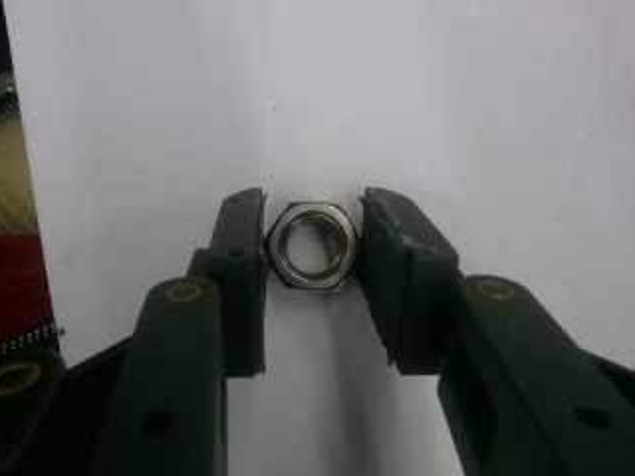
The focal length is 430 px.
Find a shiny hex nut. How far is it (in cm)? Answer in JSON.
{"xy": [320, 215], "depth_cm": 8.9}
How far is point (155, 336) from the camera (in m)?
0.060
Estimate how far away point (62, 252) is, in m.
0.113
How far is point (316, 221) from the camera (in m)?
0.091
